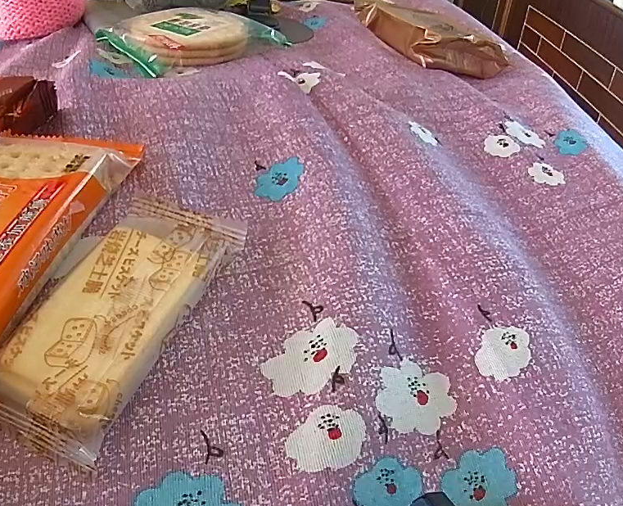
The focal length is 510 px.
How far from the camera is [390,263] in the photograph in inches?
6.63

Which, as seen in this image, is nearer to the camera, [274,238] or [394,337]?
[394,337]

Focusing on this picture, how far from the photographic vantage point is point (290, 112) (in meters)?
0.233

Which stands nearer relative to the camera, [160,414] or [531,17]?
[160,414]

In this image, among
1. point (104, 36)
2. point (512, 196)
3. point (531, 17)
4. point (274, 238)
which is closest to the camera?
point (274, 238)

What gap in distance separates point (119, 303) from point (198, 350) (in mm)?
26

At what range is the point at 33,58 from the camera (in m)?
0.271

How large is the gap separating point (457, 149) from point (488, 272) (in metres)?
0.088

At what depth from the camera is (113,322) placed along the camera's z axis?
124 millimetres

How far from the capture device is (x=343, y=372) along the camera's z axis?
134 millimetres

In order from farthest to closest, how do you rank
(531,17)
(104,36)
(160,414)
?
(531,17) > (104,36) > (160,414)

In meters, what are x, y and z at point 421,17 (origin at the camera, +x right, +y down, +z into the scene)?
(0.088, -0.174, 0.339)

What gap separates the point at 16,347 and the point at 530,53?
126.0 centimetres

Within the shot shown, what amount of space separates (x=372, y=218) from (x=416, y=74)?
160 mm

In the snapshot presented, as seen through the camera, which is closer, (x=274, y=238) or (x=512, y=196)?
(x=274, y=238)

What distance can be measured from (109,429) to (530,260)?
0.158 metres

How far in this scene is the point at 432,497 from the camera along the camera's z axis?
99mm

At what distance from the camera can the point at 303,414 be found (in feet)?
0.405

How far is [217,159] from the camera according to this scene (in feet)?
0.664

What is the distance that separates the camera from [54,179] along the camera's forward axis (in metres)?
0.154

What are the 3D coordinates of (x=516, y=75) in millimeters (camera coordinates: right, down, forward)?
(152, -132, 331)

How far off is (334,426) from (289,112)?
0.156 m

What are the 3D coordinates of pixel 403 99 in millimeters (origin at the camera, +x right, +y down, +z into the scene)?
(53, -85, 269)
